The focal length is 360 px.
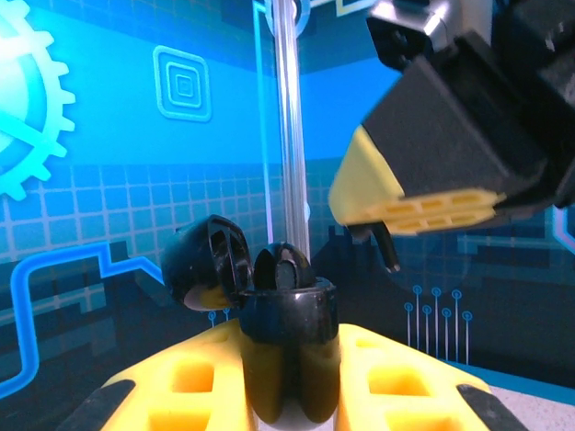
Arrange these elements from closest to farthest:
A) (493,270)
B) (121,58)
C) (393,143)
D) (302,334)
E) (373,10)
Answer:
(302,334) → (393,143) → (373,10) → (121,58) → (493,270)

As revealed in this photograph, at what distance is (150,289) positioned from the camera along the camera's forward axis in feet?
1.830

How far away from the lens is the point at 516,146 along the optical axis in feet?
0.386

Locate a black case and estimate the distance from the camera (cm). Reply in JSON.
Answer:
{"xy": [290, 361], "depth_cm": 6.1}

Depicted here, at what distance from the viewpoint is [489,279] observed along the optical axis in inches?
25.09

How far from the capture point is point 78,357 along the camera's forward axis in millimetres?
470

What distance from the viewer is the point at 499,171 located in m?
0.114

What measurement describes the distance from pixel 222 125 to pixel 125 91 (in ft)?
0.634

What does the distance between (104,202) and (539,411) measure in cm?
70.1

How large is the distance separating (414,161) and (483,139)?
0.023 meters

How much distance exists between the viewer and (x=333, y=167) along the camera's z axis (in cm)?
78.8

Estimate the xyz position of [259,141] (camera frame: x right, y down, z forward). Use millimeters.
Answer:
(-59, -157, 765)

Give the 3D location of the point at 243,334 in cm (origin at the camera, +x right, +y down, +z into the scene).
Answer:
(-0.8, 2.2, 6.6)

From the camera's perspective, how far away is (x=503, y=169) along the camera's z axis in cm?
11.4

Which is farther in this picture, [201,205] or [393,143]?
[201,205]

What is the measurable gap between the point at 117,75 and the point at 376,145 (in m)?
0.501

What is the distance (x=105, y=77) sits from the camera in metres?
0.499

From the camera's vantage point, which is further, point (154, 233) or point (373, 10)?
point (154, 233)
